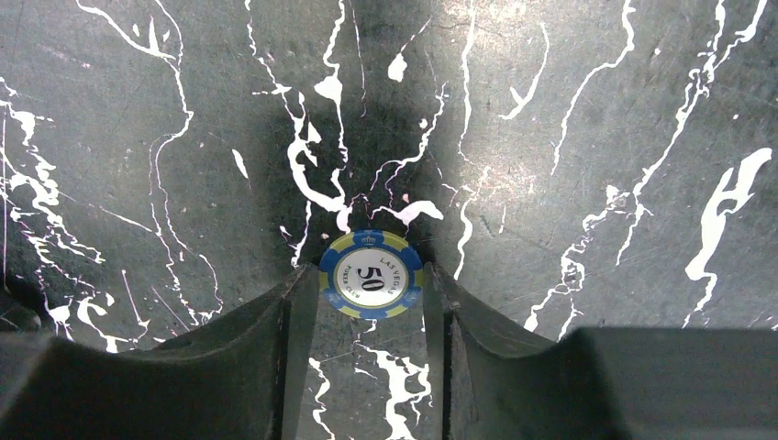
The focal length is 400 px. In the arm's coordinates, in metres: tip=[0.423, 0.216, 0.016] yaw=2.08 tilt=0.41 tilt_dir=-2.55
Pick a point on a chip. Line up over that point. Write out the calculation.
Chip: at (371, 274)
Spot straight below the gripper: (368, 271)
Error right in the picture ≈ 0.001 m
Error up in the picture ≈ 0.000 m
Picture right, in the arm's axes = (cos(yaw), sin(yaw)) = (cos(2.08), sin(2.08)) = (-0.487, 0.873)
Picture up, in the arm's axes = (-sin(yaw), cos(yaw)) = (-0.873, -0.487)
Move = error right × picture right + error up × picture up = 0.001 × (-0.487, 0.873) + 0.000 × (-0.873, -0.487) = (0.000, 0.001) m
Goal = tip + move = (0.423, 0.216) + (0.000, 0.001) = (0.423, 0.217) m
Length of the move = √(0.000² + 0.001²) = 0.001 m
Lined up before moving (within 0.02 m)? 0.001 < 0.02, so yes
